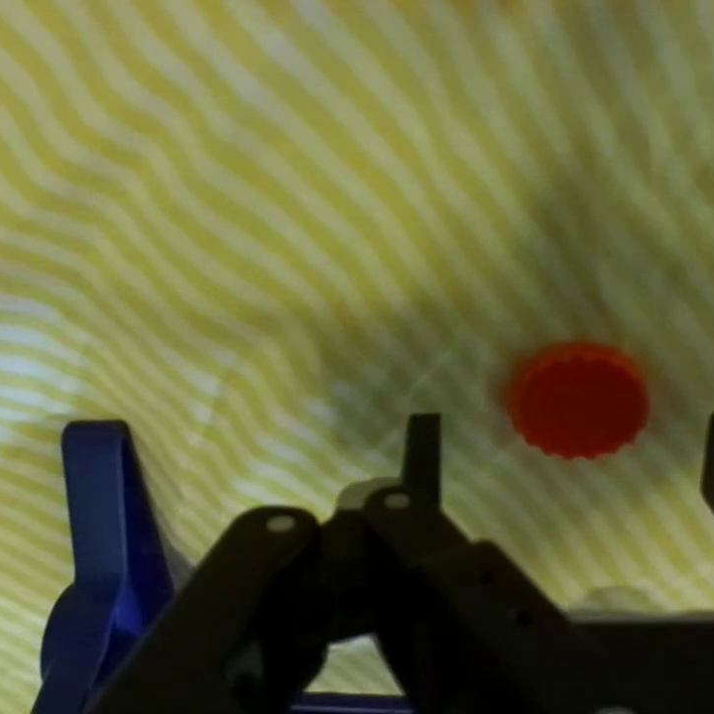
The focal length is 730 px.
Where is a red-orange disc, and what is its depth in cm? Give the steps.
Position in the image: (576, 395)
Edges: (508, 400), (649, 400)
Span in pixels = 649 - 508 = 141 px
True span: about 3.0 cm
Distance = focal length * true span / span in pixels = 730 * 3.0 / 141 = 15.5 cm
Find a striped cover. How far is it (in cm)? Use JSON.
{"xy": [228, 221], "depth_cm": 14.3}
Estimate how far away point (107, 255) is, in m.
0.147
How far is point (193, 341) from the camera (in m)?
0.158
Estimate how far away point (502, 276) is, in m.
0.149
